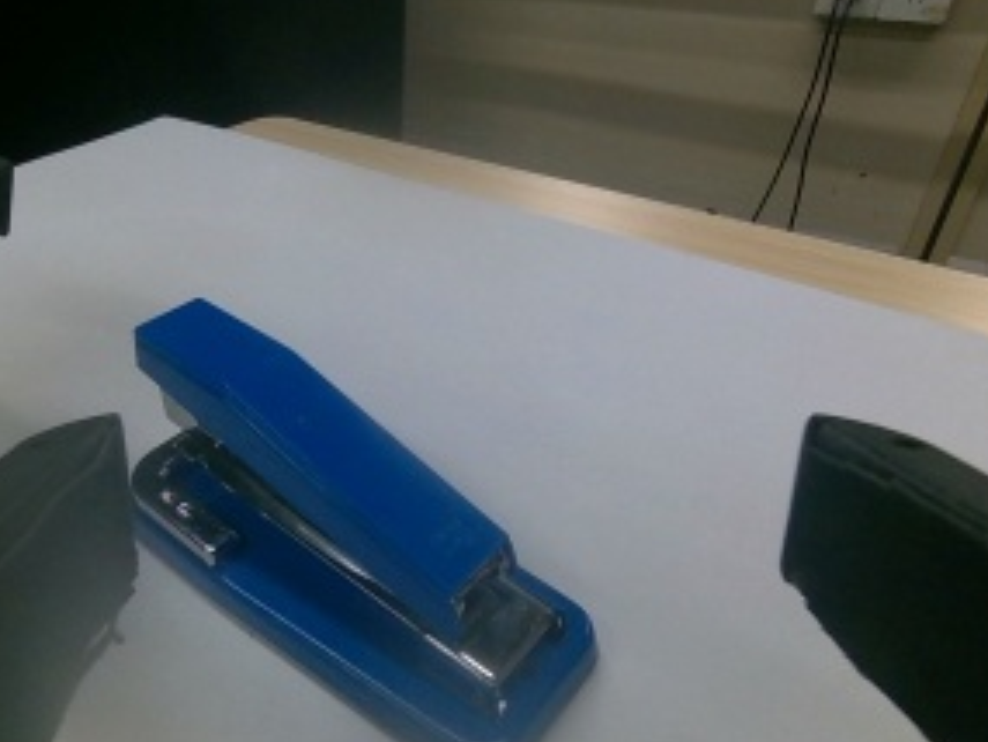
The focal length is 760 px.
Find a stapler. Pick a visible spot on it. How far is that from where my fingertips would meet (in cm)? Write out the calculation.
Where the fingertips would meet: at (446, 441), depth ≈ 11.2 cm
Stapler: at (299, 514), depth ≈ 18.6 cm
Ahead = object depth - fingertip depth = 18.6 - 11.2 = 7.4 cm
Right of the fingertips ≈ -3.0 cm
Down from the fingertips ≈ 2.2 cm
Distance = √(ahead² + right² + down²) = √(7.4² + (-3.0)² + 2.2²) = 8.3 cm
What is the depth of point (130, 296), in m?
0.335
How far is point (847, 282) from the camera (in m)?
0.358
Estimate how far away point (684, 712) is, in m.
0.166
